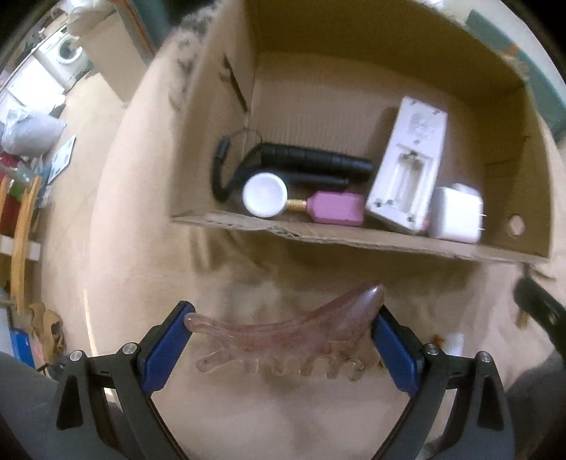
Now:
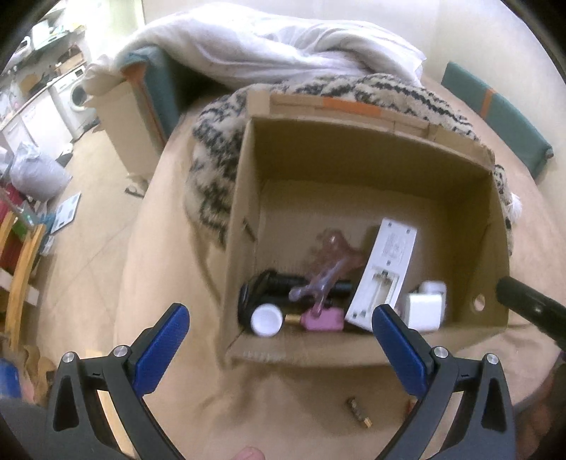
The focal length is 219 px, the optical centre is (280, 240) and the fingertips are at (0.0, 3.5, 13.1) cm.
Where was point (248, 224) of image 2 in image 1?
[234, 74]
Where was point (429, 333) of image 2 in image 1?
[469, 244]
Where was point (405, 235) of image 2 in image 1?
[433, 116]
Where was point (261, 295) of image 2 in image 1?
[254, 169]
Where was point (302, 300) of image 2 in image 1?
[308, 178]
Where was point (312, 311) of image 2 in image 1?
[321, 194]
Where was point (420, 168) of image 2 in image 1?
[445, 53]
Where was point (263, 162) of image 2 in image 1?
[258, 19]
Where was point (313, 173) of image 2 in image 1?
[321, 44]
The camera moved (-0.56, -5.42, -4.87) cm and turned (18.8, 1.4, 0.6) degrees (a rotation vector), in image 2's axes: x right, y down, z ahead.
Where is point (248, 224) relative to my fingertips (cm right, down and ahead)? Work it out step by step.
Same point in image 1: (234, 74)
Lens distortion: too large to triangulate
Estimated depth ≈ 19.3 cm
Right of the camera = (x - centre x) × depth / focal length = (248 - 280) × 19.3 / 219 = -2.8 cm
Down from the camera = (y - centre y) × depth / focal length = (224 - 240) × 19.3 / 219 = -1.4 cm
Offset = (right, down, depth) - fingertips = (-2.8, -1.4, 19.3) - (0.0, 3.5, 13.1) = (-2.8, -4.9, 6.2) cm
If I closed now, would that point be between the fingertips? no
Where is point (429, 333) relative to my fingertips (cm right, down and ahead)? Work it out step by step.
Same point in image 1: (469, 244)
Lens distortion: too large to triangulate
Estimated depth ≈ 17.8 cm
Right of the camera ≈ 16.0 cm
Down from the camera ≈ 9.9 cm
Offset = (right, down, depth) - fingertips = (16.0, 9.9, 17.8) - (0.0, 3.5, 13.1) = (16.0, 6.4, 4.7) cm
If I closed now, would that point be between the fingertips? no
